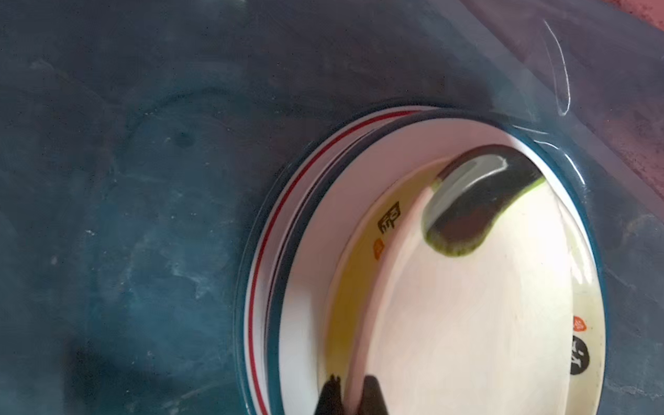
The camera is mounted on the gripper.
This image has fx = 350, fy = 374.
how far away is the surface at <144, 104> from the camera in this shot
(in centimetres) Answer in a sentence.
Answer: Along the camera's viewing axis, the surface at <144, 104> is 16.2 cm out.
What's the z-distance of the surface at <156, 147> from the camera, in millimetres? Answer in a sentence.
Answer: The z-distance from the camera to the surface at <156, 147> is 163 mm.
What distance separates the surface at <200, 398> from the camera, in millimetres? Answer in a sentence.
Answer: From where the picture was taken, the surface at <200, 398> is about 163 mm away.
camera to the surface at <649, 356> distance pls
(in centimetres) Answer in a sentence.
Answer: The surface at <649, 356> lies at roughly 27.0 cm from the camera.
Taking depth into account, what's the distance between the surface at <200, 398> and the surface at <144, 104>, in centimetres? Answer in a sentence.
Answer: Between the surface at <200, 398> and the surface at <144, 104>, the distance is 12.5 cm.
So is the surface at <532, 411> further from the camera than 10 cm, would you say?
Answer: yes
